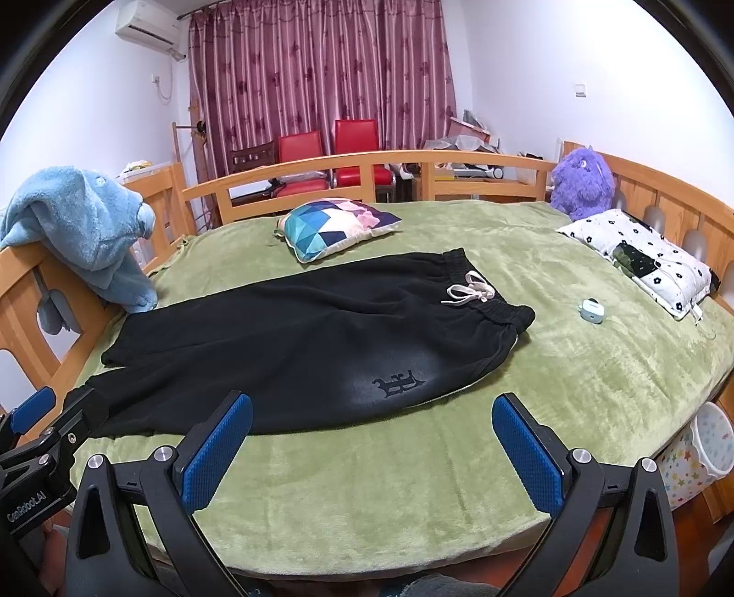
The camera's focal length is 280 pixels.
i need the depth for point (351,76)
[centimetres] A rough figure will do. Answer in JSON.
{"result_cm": 174}

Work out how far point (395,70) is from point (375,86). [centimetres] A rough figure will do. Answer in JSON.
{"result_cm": 25}

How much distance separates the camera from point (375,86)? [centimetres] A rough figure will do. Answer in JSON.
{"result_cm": 183}

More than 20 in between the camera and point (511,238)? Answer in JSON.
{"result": true}

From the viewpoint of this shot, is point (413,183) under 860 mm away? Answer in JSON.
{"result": false}

